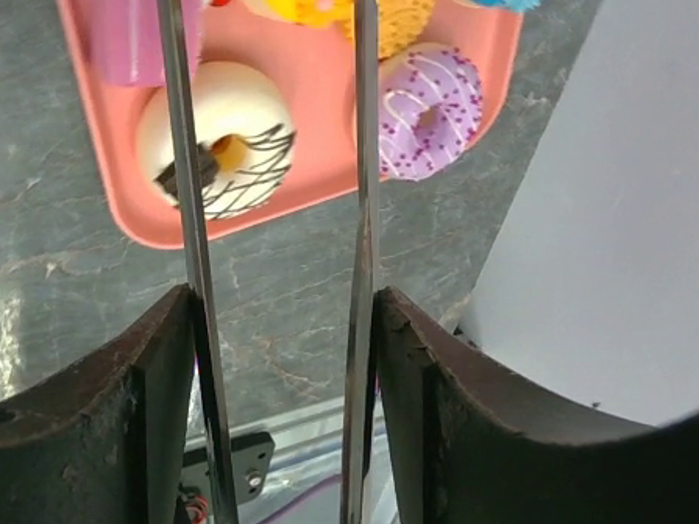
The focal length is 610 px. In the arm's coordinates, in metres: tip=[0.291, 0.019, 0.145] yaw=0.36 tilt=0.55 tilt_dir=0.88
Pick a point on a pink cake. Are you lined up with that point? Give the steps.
Pink cake: at (127, 52)
Going straight down, the gripper lands at: (126, 98)
Offset right in the picture ≈ -0.002 m
Offset up in the picture ≈ 0.028 m
Picture right, in the arm's axes = (cos(yaw), sin(yaw)) = (cos(0.36), sin(0.36)) = (0.936, 0.352)
Picture up, in the arm's axes = (-sin(yaw), cos(yaw)) = (-0.352, 0.936)
Move = offset right * picture right + offset up * picture up = -0.002 * (0.936, 0.352) + 0.028 * (-0.352, 0.936) = (-0.012, 0.026) m
New position = tip + move = (0.291, 0.019) + (-0.012, 0.026) = (0.279, 0.045) m
Length of the move = sqrt((-0.012)^2 + 0.026^2) = 0.029 m
Lined up (within 0.02 m)? 0.029 >= 0.02, so no
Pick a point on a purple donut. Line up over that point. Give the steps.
Purple donut: at (431, 84)
Going straight down, the gripper lands at: (126, 98)
Offset right in the picture ≈ 0.133 m
Offset up in the picture ≈ -0.010 m, after correcting for the viewing angle (in raw pixels, the point is above the landing spot)
Picture right, in the arm's axes = (cos(yaw), sin(yaw)) = (cos(0.36), sin(0.36)) = (0.936, 0.352)
Picture up, in the arm's axes = (-sin(yaw), cos(yaw)) = (-0.352, 0.936)
Move = offset right * picture right + offset up * picture up = 0.133 * (0.936, 0.352) + (-0.010) * (-0.352, 0.936) = (0.128, 0.037) m
New position = tip + move = (0.291, 0.019) + (0.128, 0.037) = (0.419, 0.056) m
Length of the move = sqrt(0.128^2 + 0.037^2) = 0.133 m
Lined up to begin with (within 0.02 m)? 0.133 >= 0.02, so no
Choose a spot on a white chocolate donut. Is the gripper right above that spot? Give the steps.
White chocolate donut: at (244, 130)
Going straight down, the gripper lands at: (126, 98)
Offset right in the picture ≈ 0.039 m
Offset up in the picture ≈ -0.010 m
Picture right, in the arm's axes = (cos(yaw), sin(yaw)) = (cos(0.36), sin(0.36)) = (0.936, 0.352)
Picture up, in the arm's axes = (-sin(yaw), cos(yaw)) = (-0.352, 0.936)
Move = offset right * picture right + offset up * picture up = 0.039 * (0.936, 0.352) + (-0.010) * (-0.352, 0.936) = (0.040, 0.004) m
New position = tip + move = (0.291, 0.019) + (0.040, 0.004) = (0.331, 0.023) m
Length of the move = sqrt(0.040^2 + 0.004^2) = 0.040 m
Lined up (within 0.02 m)? 0.040 >= 0.02, so no
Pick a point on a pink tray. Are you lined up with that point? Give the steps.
Pink tray: at (280, 49)
Going straight down, the gripper lands at: (126, 98)
Offset right in the picture ≈ 0.071 m
Offset up in the picture ≈ 0.009 m
Picture right, in the arm's axes = (cos(yaw), sin(yaw)) = (cos(0.36), sin(0.36)) = (0.936, 0.352)
Picture up, in the arm's axes = (-sin(yaw), cos(yaw)) = (-0.352, 0.936)
Move = offset right * picture right + offset up * picture up = 0.071 * (0.936, 0.352) + 0.009 * (-0.352, 0.936) = (0.063, 0.033) m
New position = tip + move = (0.291, 0.019) + (0.063, 0.033) = (0.354, 0.052) m
Length of the move = sqrt(0.063^2 + 0.033^2) = 0.071 m
Lined up (within 0.02 m)? 0.071 >= 0.02, so no
